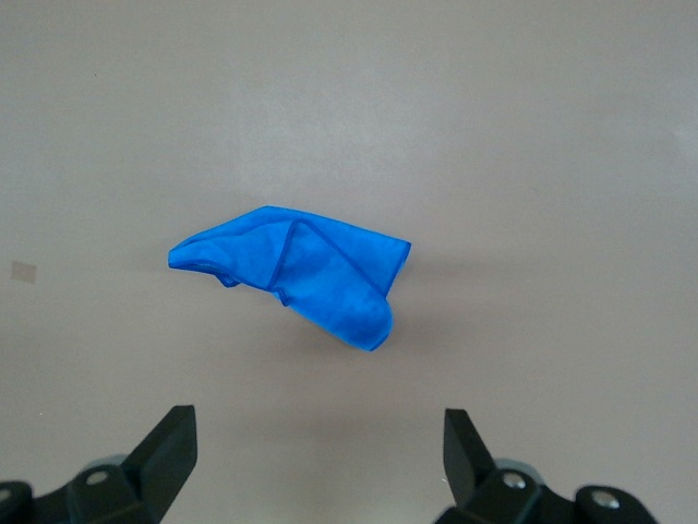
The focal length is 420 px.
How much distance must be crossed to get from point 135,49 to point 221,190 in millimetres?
188

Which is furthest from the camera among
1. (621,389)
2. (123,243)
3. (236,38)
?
(621,389)

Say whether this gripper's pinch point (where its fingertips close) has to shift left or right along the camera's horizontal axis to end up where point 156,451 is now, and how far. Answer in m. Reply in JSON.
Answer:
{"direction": "left", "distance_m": 0.045}

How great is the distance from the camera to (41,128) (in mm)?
502

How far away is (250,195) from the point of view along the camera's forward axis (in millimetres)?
521

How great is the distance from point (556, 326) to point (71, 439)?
26.22 inches

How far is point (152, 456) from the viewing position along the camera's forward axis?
0.382ft

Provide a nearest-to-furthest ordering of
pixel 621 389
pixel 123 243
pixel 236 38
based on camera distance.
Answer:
pixel 236 38, pixel 123 243, pixel 621 389

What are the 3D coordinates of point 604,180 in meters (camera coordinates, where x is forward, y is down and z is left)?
(0.523, -0.104, -0.316)

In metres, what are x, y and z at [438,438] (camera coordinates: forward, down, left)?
(0.572, 0.238, -0.119)

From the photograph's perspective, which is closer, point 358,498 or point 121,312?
point 121,312

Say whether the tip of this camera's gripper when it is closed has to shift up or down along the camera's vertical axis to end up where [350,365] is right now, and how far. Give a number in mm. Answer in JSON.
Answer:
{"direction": "down", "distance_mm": 74}

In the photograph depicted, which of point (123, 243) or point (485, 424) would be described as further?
point (485, 424)

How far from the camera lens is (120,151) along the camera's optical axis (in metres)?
0.508

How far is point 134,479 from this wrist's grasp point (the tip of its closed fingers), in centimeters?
7.0

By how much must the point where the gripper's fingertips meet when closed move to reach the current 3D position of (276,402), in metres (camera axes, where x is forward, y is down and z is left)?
(0.398, 0.125, 0.090)

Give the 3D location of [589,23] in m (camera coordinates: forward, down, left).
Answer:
(0.495, -0.284, -0.281)

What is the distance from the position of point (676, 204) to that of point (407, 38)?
0.396m

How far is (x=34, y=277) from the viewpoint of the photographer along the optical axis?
0.530 meters

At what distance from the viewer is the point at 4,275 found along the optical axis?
0.528 m

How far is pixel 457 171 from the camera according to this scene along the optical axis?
1.702ft

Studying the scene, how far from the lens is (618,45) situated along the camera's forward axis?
1.636 feet

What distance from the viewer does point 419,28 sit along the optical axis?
49.2 centimetres

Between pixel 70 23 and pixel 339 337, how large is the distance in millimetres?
490

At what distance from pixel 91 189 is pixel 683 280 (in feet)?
2.497

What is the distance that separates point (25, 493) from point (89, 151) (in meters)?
0.499

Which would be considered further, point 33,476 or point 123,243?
point 33,476
